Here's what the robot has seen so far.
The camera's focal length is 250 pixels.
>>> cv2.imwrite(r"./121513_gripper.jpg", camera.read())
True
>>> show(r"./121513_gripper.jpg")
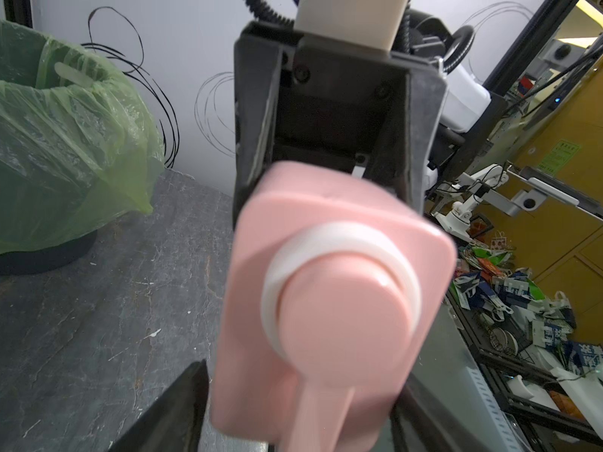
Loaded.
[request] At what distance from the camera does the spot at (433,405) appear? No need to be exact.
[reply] 69 mm
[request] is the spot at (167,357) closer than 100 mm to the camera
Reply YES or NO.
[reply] NO
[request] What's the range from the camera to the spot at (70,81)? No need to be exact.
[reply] 346 mm
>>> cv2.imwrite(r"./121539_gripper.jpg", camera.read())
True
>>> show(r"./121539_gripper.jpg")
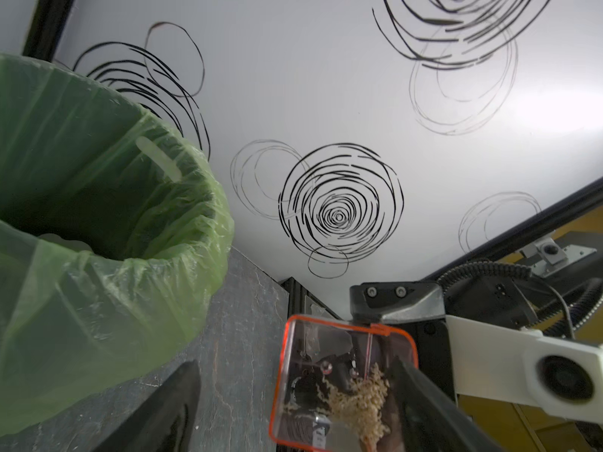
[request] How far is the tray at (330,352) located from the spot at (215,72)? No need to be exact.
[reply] 554 mm
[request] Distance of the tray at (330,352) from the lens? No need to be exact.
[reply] 113 mm
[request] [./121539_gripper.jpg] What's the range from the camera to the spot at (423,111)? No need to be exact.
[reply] 541 mm
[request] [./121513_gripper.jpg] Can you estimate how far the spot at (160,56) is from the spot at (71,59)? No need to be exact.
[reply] 294 mm
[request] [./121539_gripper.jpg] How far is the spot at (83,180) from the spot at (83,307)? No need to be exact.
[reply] 211 mm
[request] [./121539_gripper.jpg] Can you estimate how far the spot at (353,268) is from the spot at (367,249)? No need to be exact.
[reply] 74 mm
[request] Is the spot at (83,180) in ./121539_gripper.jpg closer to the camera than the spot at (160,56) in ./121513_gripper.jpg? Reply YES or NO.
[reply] YES
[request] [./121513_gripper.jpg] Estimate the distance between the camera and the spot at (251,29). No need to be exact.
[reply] 120 mm
